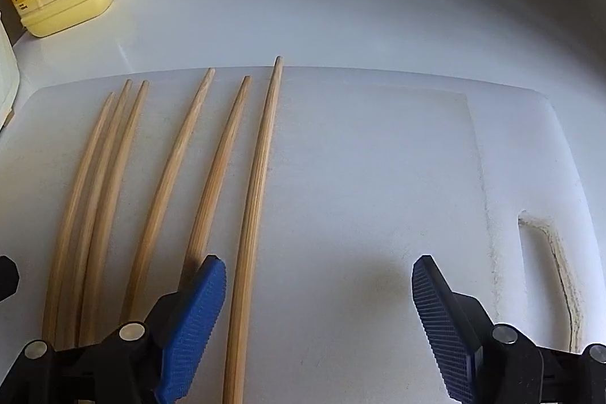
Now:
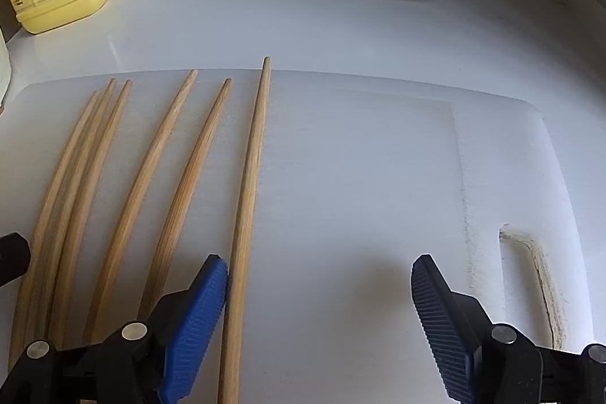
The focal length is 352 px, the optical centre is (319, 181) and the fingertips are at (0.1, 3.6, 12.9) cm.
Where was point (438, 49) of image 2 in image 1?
[449, 40]
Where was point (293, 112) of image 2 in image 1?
[307, 108]
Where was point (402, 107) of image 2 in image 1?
[418, 100]
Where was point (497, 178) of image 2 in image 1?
[512, 165]
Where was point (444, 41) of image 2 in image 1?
[454, 33]
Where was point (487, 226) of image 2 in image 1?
[506, 212]
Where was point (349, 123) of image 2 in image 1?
[365, 117]
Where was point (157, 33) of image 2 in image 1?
[167, 33]
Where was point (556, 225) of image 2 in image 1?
[569, 211]
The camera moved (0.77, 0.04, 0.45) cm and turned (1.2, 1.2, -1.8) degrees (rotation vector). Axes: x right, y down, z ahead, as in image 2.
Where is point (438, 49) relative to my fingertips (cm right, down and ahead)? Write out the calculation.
Same point in image 1: (449, 40)
Lens distortion: too large to triangulate
Depth ~ 22.8 cm
Right of the camera ~ 8.5 cm
Down from the camera ~ -9.5 cm
From the fingertips = (right, down, depth) - fingertips = (8.5, -9.5, 22.8) - (0.1, 3.6, 12.9) = (8.4, -13.1, 9.9) cm
Would closing now pinch that exact spot? no
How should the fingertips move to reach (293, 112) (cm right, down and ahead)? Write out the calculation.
Same point in image 1: (307, 108)
Lens distortion: small
Without the rotation = (307, 108) rotated by (-1.2, -1.2, 1.8) degrees = (302, 115)
Shift in x = 302 - 293 = 9 px, too small to triangulate
Depth ~ 17.5 cm
Right of the camera = (x - centre x) * depth / focal length = (293 - 319) * 17.5 / 352 = -1.3 cm
Down from the camera = (y - centre y) * depth / focal length = (112 - 181) * 17.5 / 352 = -3.4 cm
From the fingertips = (right, down, depth) - fingertips = (-1.3, -3.4, 17.5) - (0.1, 3.6, 12.9) = (-1.4, -7.0, 4.6) cm
Would closing now pinch that exact spot? no
